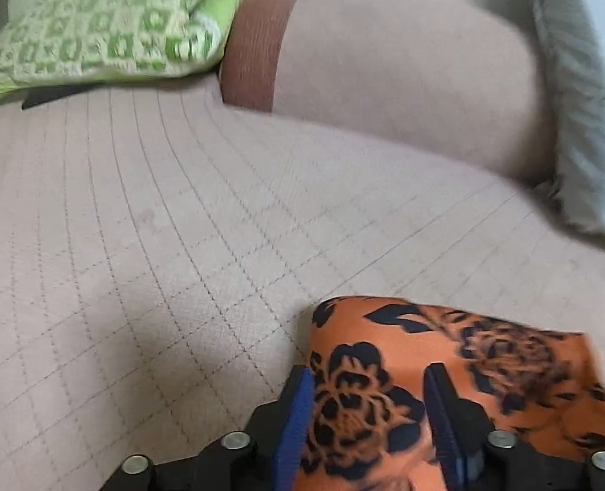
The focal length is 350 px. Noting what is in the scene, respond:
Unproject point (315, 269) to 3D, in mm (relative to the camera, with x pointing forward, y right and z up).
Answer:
(292, 11, -20)

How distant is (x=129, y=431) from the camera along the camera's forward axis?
0.611 feet

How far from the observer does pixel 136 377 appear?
211mm

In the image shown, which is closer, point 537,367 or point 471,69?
point 537,367

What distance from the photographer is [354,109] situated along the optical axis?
462 millimetres

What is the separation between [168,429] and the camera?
0.19 metres

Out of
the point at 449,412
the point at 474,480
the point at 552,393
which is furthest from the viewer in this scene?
the point at 552,393

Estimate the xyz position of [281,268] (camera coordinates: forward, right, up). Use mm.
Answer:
(287, -18, -18)

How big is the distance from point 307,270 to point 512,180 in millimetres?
376

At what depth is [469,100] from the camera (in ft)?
1.39

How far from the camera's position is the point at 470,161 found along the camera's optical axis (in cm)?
47.0

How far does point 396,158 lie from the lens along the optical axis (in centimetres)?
43.8

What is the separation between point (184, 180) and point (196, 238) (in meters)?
0.08

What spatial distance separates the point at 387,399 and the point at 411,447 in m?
0.03

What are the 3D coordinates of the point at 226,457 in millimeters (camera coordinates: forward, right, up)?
(68, -19, -47)

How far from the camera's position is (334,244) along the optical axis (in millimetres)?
312

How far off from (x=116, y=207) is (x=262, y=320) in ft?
0.62

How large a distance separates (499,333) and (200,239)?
24.3cm

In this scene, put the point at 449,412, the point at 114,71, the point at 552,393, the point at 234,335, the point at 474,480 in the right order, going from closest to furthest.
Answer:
the point at 474,480 → the point at 449,412 → the point at 552,393 → the point at 234,335 → the point at 114,71

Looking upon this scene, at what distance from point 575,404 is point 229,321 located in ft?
0.83

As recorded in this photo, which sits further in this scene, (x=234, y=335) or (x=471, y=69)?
(x=471, y=69)

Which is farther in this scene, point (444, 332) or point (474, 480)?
point (444, 332)

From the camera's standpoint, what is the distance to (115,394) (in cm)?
20.1
